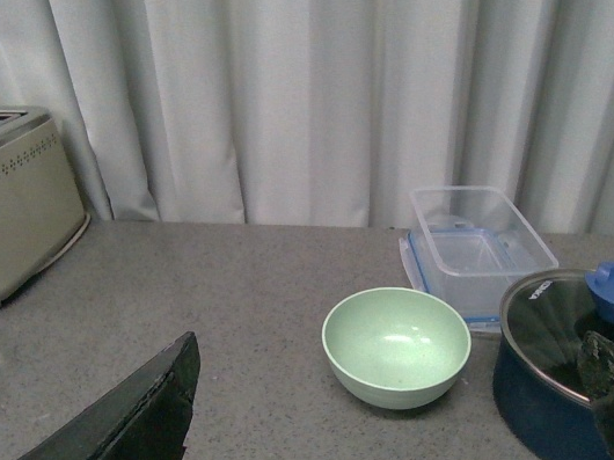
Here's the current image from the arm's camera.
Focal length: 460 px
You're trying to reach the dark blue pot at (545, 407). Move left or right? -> Right.
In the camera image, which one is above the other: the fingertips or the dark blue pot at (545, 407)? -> The fingertips.
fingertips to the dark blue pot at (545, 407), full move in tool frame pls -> 145 millimetres right; 214 millimetres down; 162 millimetres forward.
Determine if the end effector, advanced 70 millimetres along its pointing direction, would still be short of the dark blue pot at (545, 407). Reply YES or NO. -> YES.
